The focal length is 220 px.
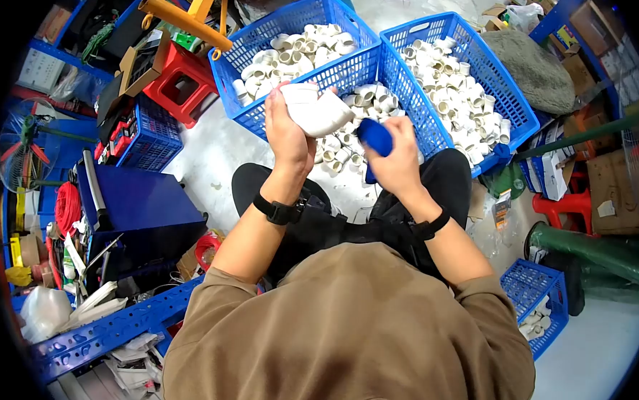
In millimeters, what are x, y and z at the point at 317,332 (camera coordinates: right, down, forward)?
(-5, 152, 222)

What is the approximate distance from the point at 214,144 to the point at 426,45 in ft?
4.468

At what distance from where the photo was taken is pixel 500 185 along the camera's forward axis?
98.9 centimetres

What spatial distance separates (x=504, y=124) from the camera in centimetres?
74.6

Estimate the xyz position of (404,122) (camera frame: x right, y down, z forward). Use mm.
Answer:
(143, -131, 339)

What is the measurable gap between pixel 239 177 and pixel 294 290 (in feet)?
1.448

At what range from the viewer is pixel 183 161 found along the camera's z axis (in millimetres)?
1287

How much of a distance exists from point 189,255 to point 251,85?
99.9 centimetres

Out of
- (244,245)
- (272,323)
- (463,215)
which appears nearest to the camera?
(272,323)

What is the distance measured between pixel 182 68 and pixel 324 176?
1.024 m

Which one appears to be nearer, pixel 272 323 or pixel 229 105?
pixel 272 323

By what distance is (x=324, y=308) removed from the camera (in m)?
0.266

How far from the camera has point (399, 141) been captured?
1.076ft

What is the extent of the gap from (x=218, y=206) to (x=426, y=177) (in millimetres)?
1131

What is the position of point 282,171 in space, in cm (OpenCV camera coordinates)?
(-5.4, -4.1, 31.4)

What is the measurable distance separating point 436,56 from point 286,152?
1026 mm

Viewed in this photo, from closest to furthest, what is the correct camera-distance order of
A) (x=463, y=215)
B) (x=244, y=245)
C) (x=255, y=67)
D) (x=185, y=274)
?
(x=244, y=245), (x=463, y=215), (x=255, y=67), (x=185, y=274)

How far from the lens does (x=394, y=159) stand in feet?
1.078

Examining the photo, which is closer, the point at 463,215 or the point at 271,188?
the point at 271,188

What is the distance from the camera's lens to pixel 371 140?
337mm

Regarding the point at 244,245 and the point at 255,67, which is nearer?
the point at 244,245

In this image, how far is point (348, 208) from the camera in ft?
3.669

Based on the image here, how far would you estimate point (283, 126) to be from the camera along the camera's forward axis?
283 millimetres
